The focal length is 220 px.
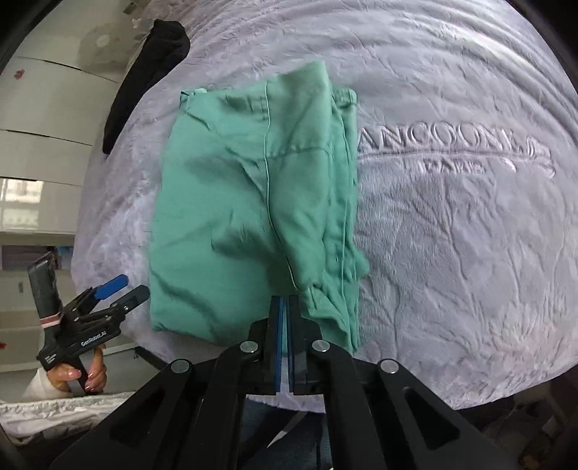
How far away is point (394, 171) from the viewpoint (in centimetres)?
15.7

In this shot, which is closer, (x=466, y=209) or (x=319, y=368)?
(x=319, y=368)

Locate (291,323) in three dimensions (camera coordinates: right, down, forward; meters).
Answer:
(0.003, 0.035, 0.095)

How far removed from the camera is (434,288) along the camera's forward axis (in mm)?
130

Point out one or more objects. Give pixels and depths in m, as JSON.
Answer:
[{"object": "garment", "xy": [252, 202], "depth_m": 0.184}]

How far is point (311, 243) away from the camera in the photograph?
134 mm

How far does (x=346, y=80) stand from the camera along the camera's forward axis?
0.18 metres

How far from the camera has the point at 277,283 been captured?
6.86 inches

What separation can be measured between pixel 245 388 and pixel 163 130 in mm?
447

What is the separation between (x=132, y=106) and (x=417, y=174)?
66.2 cm

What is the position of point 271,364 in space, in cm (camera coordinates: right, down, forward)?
(-0.5, 4.3, 7.1)

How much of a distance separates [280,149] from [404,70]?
171mm

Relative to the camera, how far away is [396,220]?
152mm

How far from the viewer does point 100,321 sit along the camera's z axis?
0.18 m

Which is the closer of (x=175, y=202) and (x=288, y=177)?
(x=288, y=177)

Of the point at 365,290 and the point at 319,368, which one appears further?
the point at 365,290

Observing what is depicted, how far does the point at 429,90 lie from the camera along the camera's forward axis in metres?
0.14

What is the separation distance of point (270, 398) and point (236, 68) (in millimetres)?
465
